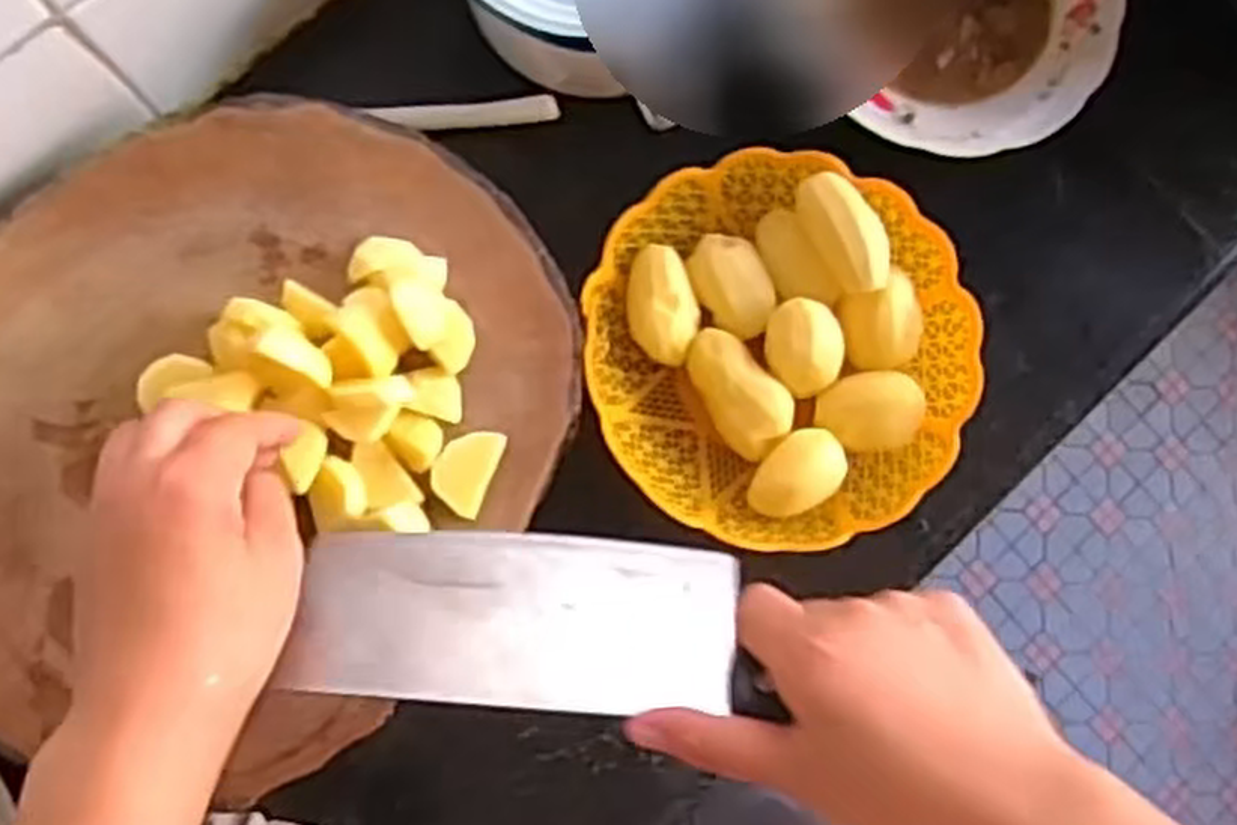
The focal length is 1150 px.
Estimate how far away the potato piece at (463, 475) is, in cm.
54.5
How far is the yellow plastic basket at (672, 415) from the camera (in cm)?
60.8
